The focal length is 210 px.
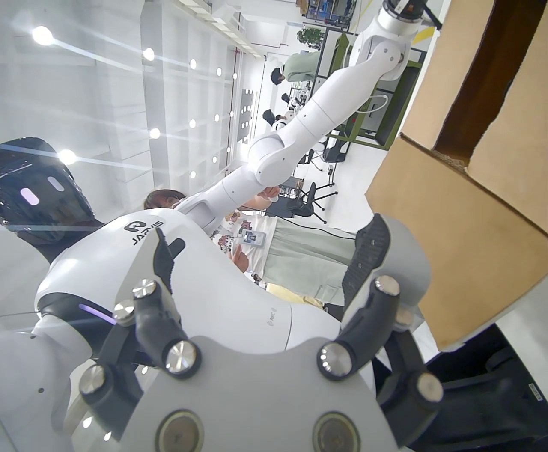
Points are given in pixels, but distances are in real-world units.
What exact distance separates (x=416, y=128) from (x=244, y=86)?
696.6 cm

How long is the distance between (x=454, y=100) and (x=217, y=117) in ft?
21.602

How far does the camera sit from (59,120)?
9.526 feet

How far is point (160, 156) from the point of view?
473.1 centimetres

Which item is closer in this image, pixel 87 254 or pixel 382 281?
pixel 382 281

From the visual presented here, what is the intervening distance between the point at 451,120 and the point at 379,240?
231 millimetres

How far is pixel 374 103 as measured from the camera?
1.665 metres

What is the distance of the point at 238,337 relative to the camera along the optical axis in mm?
336

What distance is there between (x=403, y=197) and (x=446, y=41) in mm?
199

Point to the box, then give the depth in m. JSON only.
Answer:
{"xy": [472, 222], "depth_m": 0.167}

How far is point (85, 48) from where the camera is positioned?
2.881 metres

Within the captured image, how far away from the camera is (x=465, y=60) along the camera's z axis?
0.599ft

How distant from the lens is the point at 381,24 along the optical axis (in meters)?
0.316

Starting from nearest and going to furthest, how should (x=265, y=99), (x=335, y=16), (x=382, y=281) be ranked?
1. (x=382, y=281)
2. (x=335, y=16)
3. (x=265, y=99)

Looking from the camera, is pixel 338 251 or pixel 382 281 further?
pixel 338 251

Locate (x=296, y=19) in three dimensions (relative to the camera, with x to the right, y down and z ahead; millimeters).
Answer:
(738, -4728, 4496)

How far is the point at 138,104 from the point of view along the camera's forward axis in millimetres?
3911

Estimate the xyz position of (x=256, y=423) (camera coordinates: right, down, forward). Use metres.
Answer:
(-0.002, 0.048, 0.046)
